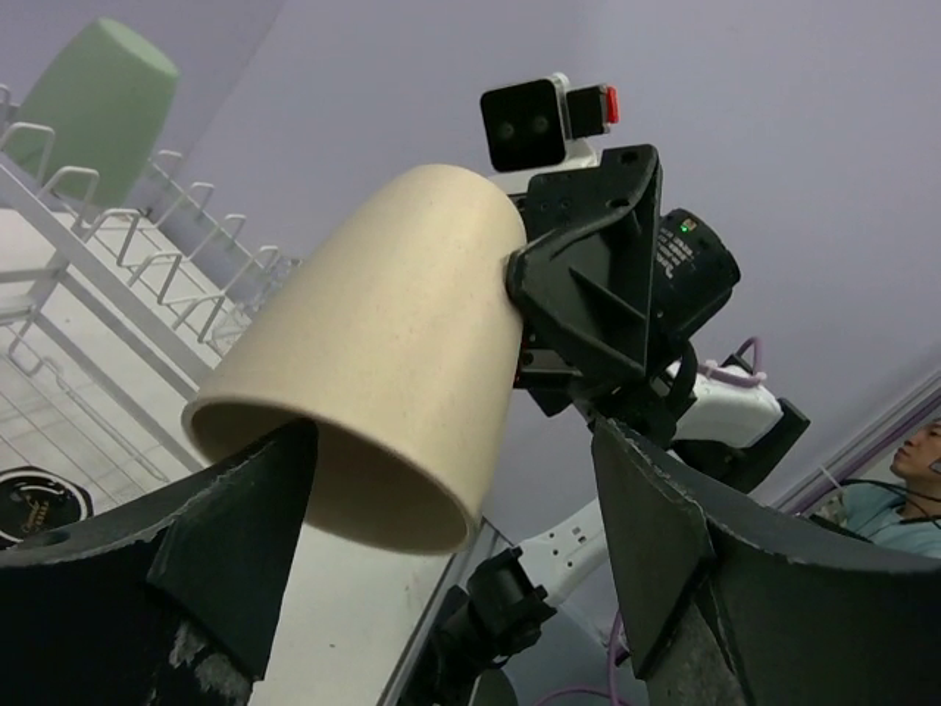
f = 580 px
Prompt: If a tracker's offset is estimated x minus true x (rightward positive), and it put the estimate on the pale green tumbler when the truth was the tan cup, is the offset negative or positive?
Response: negative

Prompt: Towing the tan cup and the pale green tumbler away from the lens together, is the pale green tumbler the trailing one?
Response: no

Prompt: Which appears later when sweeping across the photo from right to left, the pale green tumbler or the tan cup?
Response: the pale green tumbler

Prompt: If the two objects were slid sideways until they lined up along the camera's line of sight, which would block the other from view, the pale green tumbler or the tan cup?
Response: the tan cup

